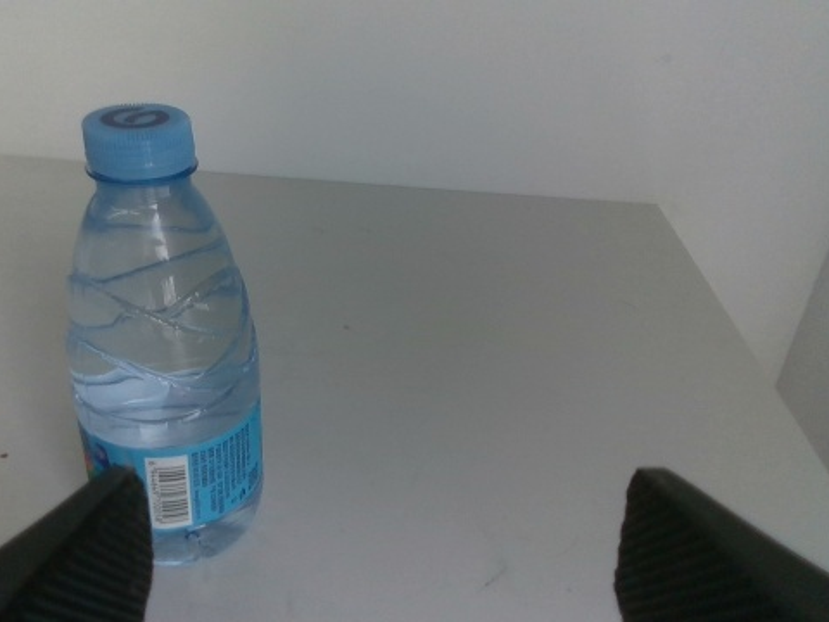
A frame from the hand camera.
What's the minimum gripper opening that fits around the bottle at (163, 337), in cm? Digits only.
6.1
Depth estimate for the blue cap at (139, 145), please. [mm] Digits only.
214
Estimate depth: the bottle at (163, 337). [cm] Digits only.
24.2
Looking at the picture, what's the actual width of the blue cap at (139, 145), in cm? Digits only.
2.9
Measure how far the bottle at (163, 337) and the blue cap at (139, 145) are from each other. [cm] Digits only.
6.0
